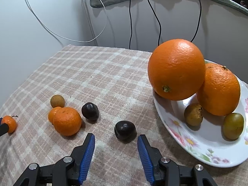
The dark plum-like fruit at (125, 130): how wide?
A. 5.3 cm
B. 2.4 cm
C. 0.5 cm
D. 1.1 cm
B. 2.4 cm
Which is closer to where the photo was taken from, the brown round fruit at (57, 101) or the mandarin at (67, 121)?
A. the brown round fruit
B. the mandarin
B. the mandarin
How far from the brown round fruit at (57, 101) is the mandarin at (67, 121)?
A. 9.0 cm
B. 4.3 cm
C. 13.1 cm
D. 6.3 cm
D. 6.3 cm
